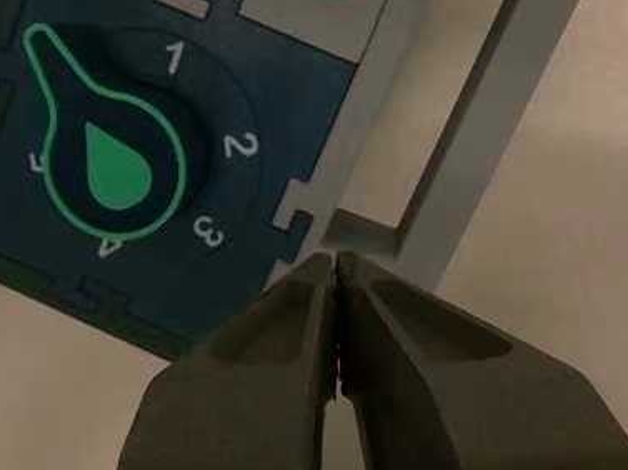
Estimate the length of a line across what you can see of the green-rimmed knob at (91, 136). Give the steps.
Actual size ≈ 4.0 cm
Edge pixels: (51, 201), (128, 80)
Apparent size = √((128 - 51)² + (201 - 80)²) = 143 px
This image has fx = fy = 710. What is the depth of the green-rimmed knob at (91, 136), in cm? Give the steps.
Distance = focal length · actual size / apparent size = 710 · 4.0 / 143 = 19.9 cm
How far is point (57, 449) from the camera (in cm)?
33.9
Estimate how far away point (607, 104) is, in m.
0.276
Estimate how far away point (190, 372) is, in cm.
8.5
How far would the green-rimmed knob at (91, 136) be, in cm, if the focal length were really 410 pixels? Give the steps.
Distance = focal length · actual size / apparent size = 410 · 4.0 / 143 = 11.5 cm
